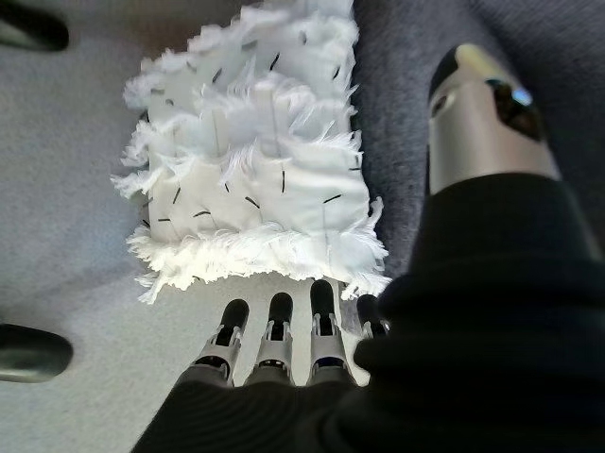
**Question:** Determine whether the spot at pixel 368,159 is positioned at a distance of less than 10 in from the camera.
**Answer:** no

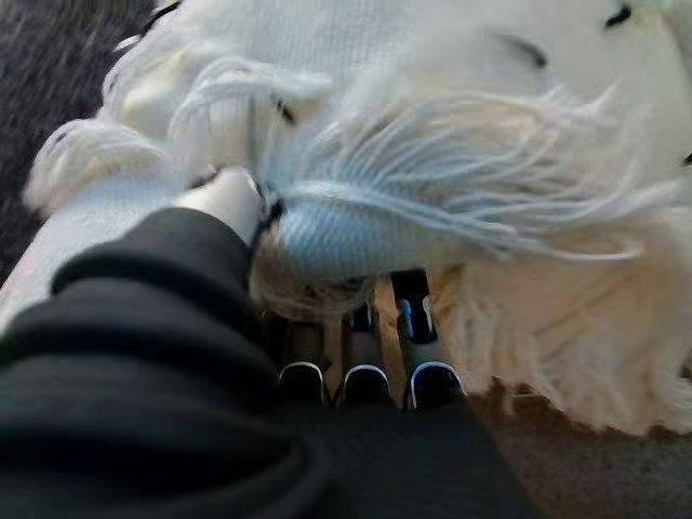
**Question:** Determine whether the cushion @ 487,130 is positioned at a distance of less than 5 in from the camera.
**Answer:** yes

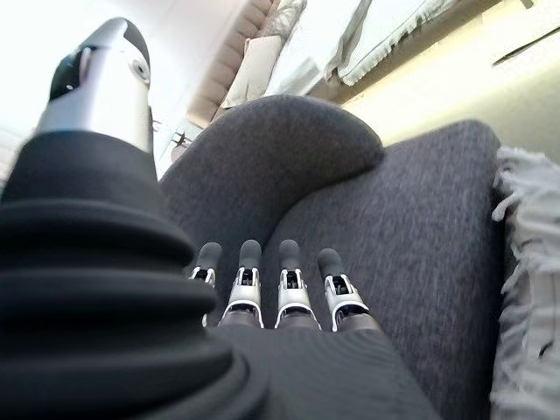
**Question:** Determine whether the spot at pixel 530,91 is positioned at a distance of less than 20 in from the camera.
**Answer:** no

